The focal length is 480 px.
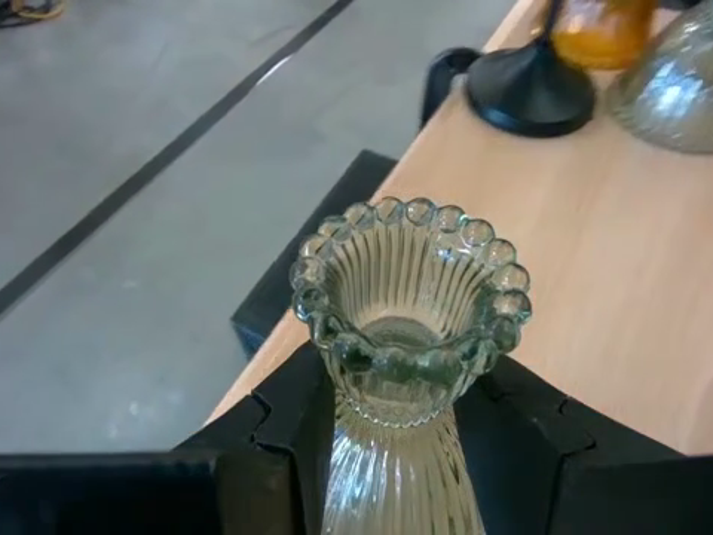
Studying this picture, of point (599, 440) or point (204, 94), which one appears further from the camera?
point (204, 94)

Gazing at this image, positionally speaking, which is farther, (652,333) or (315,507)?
(652,333)

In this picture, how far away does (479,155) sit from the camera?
0.231 meters

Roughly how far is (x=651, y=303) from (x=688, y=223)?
0.051m

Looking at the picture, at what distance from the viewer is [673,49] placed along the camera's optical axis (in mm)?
222

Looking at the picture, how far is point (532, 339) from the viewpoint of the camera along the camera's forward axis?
0.173 m

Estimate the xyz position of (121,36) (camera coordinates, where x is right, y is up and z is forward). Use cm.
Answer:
(-107.6, 105.5, 217.2)

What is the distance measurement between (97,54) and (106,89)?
28.9 cm

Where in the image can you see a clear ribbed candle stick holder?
(409, 320)

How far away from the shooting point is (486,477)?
8.3 cm

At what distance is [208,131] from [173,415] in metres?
1.072

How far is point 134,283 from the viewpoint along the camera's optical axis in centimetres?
139.3

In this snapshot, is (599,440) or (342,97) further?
(342,97)

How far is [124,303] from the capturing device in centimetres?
135.2

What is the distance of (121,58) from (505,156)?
230.5cm

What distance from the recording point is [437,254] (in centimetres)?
9.6

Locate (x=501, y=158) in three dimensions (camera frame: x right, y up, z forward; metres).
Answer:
(0.069, 0.052, 0.230)

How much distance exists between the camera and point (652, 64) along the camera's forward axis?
0.231m
